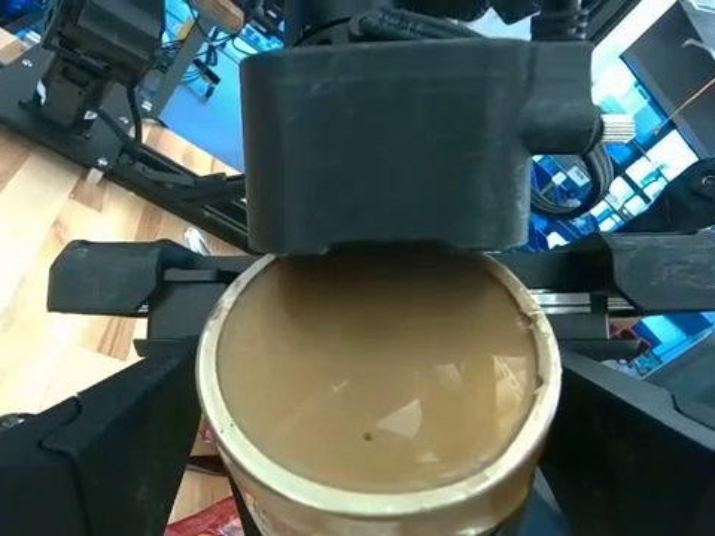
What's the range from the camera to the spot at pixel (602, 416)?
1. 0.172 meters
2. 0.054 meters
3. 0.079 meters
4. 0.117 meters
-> 3
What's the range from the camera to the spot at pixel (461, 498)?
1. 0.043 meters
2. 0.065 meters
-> 2
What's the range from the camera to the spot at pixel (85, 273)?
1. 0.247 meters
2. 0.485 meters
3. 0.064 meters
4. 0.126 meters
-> 4
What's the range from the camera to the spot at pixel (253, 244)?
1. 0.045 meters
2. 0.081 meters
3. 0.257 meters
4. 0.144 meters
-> 2
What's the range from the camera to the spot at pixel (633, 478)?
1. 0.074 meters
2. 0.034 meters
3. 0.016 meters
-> 1
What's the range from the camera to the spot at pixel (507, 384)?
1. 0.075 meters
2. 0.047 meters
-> 1
